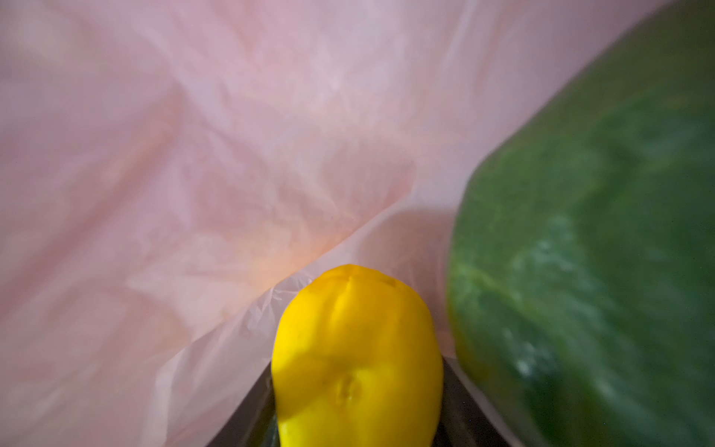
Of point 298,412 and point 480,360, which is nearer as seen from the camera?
point 298,412

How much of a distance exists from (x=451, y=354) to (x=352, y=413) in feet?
0.203

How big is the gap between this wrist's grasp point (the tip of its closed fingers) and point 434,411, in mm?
32

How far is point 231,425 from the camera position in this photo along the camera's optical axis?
0.064m

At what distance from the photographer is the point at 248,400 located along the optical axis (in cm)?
7.3

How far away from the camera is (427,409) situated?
0.072m

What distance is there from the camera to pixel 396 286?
0.086 m

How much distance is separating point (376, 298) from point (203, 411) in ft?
0.564

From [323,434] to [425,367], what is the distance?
33mm

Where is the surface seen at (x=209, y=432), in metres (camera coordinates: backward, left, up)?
(-0.058, 0.034, -0.047)

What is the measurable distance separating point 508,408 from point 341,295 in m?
0.073

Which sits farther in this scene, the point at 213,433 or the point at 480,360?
the point at 480,360

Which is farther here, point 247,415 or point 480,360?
point 480,360

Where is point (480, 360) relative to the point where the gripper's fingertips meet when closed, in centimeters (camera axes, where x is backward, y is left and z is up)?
(-0.4, -5.1, -0.2)

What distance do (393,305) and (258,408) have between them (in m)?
0.048

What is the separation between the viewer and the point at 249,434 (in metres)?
0.066

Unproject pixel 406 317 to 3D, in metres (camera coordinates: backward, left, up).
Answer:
(-0.078, -0.017, -0.029)

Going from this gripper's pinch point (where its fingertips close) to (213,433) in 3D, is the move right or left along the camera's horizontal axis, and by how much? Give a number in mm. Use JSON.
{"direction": "left", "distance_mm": 32}

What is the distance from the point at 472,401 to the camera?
0.071 meters

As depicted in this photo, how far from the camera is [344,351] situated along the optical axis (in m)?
0.071

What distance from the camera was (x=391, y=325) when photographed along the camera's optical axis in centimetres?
7.5

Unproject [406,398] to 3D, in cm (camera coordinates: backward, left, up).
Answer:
(-6.9, -1.5, -4.7)

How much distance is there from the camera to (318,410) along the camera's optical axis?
6.8cm

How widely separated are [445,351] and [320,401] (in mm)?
67
